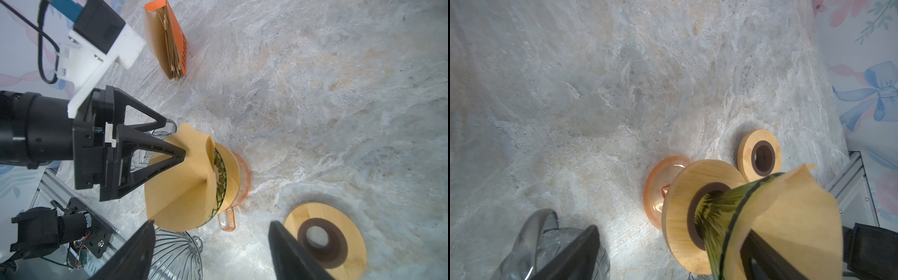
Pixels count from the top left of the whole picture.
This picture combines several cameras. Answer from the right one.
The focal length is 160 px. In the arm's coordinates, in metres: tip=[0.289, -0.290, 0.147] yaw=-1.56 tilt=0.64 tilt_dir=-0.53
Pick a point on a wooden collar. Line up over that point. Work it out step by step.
Wooden collar: at (680, 194)
Going straight down, the gripper lands at: (633, 188)
Gap right in the picture ≈ 0.026 m
Gap up in the picture ≈ 0.012 m, after correcting for the viewing angle (in raw pixels, the point is below the landing spot)
Picture right, in the arm's axes = (cos(yaw), sin(yaw)) = (cos(-1.56), sin(-1.56)) = (0.011, -1.000)
Picture up, in the arm's axes = (-sin(yaw), cos(yaw)) = (1.000, 0.011)
Move = gap right × picture right + gap up × picture up = 0.026 × (0.011, -1.000) + 0.012 × (1.000, 0.011) = (0.012, -0.026) m
Goal = tip + move = (0.289, -0.290) + (0.012, -0.026) = (0.301, -0.316) m
Length of the move = √(0.012² + (-0.026)²) = 0.029 m
Already lined up (within 0.02 m)? 0.029 ≥ 0.02, so no
